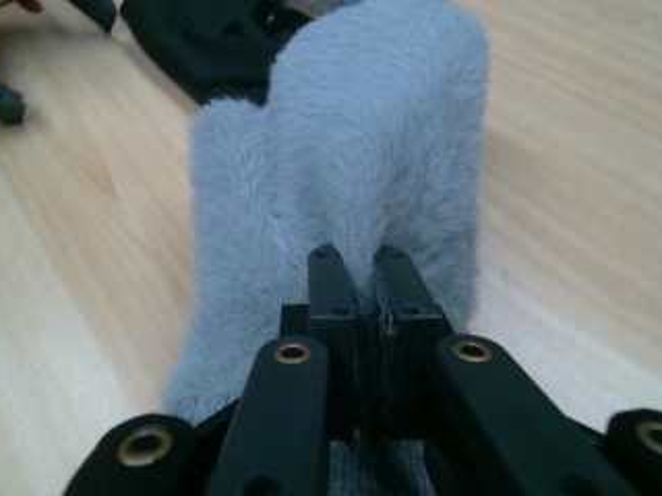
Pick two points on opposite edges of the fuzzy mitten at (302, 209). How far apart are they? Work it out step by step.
Physical span ≈ 9.4 cm
Endpoints: (195, 203), (473, 220)
Span in the image = √((473 − 195)² + (220 − 203)²) = 279 px
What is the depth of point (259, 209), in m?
0.144
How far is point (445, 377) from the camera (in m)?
0.066
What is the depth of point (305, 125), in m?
0.134
